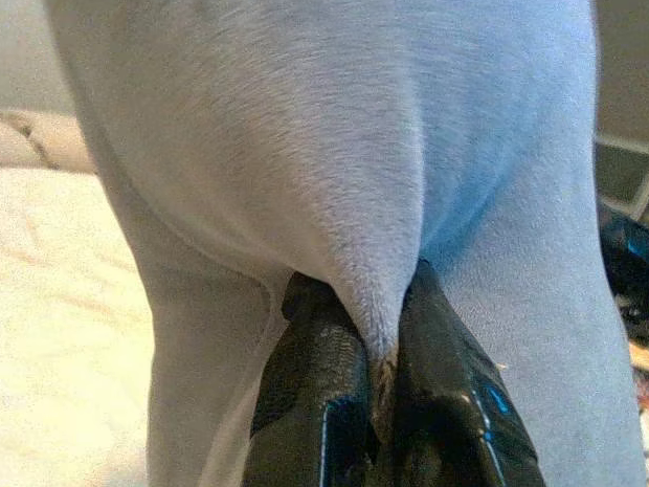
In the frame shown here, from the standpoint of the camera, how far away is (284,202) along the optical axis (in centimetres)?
6.3

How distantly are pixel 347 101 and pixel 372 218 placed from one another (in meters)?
0.017

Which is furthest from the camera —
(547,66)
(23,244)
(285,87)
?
(23,244)

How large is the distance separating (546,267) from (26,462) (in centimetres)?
39.8

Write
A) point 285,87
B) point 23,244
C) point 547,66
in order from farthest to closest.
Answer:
point 23,244
point 547,66
point 285,87

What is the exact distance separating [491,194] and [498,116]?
18 mm

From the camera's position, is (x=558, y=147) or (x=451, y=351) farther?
(x=558, y=147)

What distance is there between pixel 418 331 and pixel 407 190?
0.070 feet

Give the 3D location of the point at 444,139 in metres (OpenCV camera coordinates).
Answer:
(0.021, -0.018, 0.074)

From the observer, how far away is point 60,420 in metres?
0.371

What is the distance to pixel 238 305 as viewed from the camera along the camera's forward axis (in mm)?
110

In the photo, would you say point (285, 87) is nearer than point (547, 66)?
Yes

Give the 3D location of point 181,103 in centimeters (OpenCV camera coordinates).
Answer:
(-2.1, -2.1, 6.4)

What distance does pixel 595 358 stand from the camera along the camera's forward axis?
0.115 m

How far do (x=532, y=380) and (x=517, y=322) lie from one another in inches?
0.58

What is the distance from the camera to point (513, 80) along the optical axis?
0.083 meters

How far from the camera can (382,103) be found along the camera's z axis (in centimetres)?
6.3

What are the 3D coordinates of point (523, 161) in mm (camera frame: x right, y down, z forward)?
(46, -19, 98)

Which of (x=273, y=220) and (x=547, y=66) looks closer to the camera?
(x=273, y=220)

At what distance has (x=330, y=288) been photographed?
6.8 centimetres

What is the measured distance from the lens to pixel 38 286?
1.779 feet

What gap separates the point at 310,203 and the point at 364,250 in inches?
0.41

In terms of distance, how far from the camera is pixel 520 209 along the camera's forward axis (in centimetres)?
10.1
